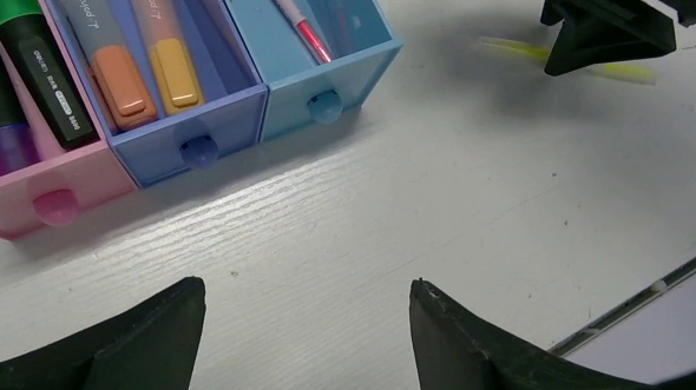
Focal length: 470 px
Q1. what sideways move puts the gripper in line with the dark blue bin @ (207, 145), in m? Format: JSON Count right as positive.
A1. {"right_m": -0.054}

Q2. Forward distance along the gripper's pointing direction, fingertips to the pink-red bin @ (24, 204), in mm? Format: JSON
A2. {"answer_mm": 63}

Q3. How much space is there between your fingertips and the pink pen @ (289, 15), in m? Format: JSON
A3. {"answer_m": 0.215}

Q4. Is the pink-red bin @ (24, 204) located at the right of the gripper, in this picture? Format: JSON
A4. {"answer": false}

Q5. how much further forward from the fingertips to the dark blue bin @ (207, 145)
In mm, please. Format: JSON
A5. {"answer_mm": 104}

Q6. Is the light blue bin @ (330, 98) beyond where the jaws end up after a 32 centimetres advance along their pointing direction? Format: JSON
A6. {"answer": false}

